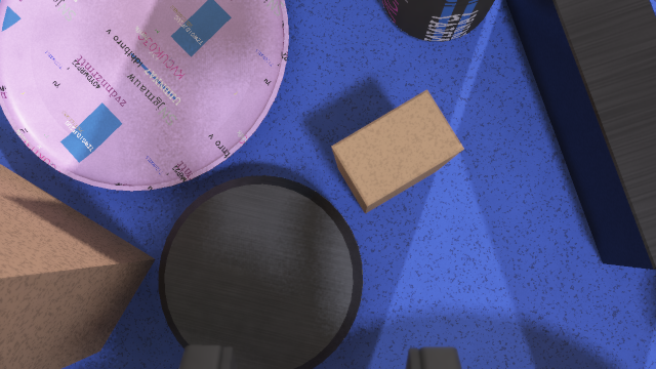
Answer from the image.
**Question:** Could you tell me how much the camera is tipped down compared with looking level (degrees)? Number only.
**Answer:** 84

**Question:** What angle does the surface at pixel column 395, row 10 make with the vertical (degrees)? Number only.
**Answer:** 0

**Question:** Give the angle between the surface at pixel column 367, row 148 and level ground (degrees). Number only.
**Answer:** 0

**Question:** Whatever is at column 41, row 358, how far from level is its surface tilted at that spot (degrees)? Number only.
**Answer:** 90

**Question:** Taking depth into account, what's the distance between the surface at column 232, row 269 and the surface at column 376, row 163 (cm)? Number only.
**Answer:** 8.0

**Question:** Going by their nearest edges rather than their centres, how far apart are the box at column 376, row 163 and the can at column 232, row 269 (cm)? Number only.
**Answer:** 0.9

